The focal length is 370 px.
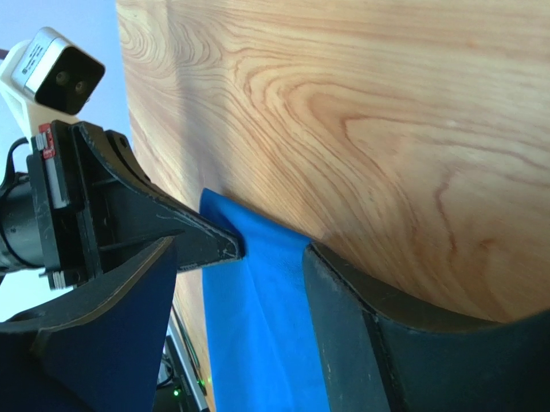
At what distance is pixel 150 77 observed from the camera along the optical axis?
365 millimetres

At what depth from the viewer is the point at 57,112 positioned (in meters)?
0.228

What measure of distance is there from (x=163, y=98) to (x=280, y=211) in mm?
216

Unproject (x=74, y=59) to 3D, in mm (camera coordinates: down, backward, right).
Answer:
(-91, -219, -125)

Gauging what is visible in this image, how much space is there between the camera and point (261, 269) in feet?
0.654

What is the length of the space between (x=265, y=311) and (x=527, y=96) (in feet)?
0.527

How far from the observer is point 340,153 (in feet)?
0.426

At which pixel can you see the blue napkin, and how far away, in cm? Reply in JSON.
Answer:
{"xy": [269, 326], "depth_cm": 20.3}

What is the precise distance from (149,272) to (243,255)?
0.113 metres

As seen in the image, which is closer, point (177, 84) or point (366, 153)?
point (366, 153)

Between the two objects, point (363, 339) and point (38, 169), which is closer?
point (363, 339)

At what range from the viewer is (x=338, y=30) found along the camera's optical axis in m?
0.118

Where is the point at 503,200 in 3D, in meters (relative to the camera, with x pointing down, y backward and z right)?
(-0.001, -0.085, 0.050)

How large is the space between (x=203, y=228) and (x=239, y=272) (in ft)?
0.118

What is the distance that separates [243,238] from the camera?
213 millimetres

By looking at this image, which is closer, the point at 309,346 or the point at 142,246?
the point at 309,346

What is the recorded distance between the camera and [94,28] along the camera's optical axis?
0.499 metres

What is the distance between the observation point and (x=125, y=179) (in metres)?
0.208
